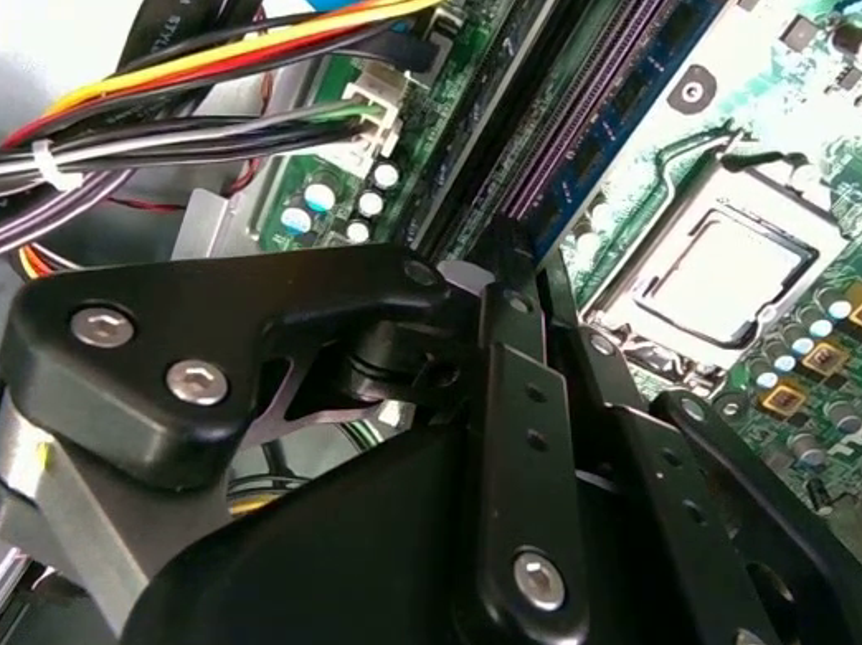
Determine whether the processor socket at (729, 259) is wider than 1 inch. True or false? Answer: True.
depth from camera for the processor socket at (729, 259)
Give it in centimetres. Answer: 17.6
